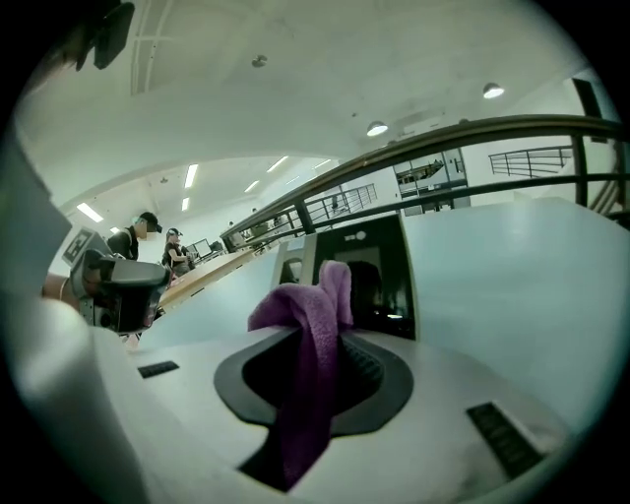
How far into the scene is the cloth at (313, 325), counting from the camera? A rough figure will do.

9 cm.

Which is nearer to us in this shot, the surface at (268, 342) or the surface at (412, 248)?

The surface at (268, 342).

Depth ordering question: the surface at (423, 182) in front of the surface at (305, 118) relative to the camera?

No.

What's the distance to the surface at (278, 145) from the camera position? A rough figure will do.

244 cm.

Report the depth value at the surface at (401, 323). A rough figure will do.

10 cm.

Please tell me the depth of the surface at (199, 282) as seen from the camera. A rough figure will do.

86 cm.

